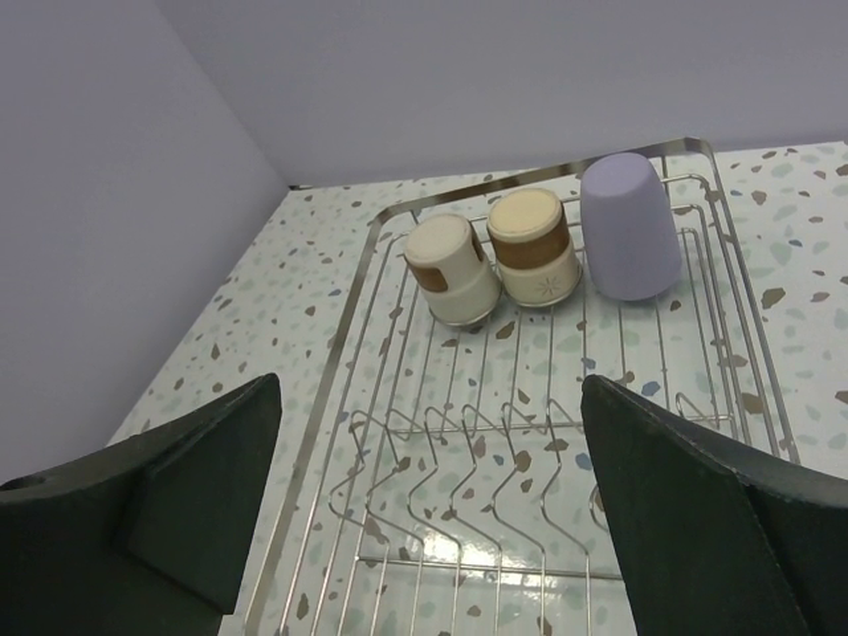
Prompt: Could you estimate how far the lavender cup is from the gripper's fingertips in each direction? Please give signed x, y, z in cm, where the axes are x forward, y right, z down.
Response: [25.4, 15.4, -8.1]

